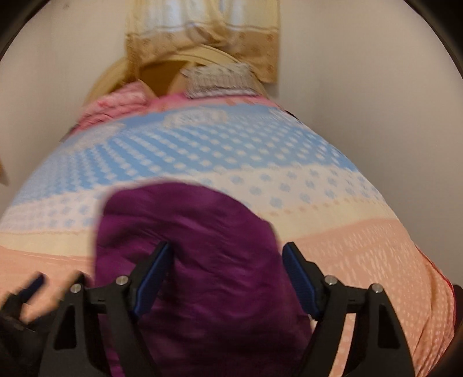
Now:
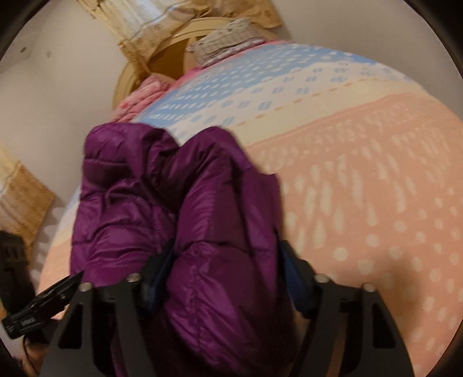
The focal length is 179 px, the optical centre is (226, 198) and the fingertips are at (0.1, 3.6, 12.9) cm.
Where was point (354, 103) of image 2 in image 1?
[339, 224]
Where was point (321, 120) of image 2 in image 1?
[318, 235]
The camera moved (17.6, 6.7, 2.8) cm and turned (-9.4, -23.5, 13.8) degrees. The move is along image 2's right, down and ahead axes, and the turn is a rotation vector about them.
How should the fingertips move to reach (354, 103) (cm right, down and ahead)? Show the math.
In image 1: (339, 224)
Lens distortion: large, but it has little effect on this depth
With the camera's turn undone = (339, 224) rotated by (9.4, 23.5, -13.8) degrees = (490, 146)
Shift in x = 490 - 354 = 136 px
Pixels from centre = 490 - 226 = 264 px
Depth = (focal length * move right - pixels from centre * move ahead) / shift = (179 * 17.6 - 264 * 2.8) / 136 = (3150.4 - 739.2) / 136 = 2411.2 / 136 = 17.7 cm
Right of the camera: about 18.2 cm
Down from the camera: about -13.5 cm
From the fingertips = (right, down, depth) - fingertips = (18.2, -13.5, 17.7) - (0.1, 3.6, 12.9) = (18.1, -17.1, 4.8) cm
Would the fingertips close on that exact spot? no
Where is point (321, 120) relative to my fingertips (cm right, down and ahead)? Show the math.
In image 1: (318, 235)
Lens distortion: too large to triangulate
Depth: about 18.3 cm
Right of the camera: about 11.8 cm
Down from the camera: about -9.7 cm
From the fingertips = (right, down, depth) - fingertips = (11.8, -9.7, 18.3) - (0.1, 3.6, 12.9) = (11.7, -13.3, 5.4) cm
Would the fingertips close on that exact spot? no
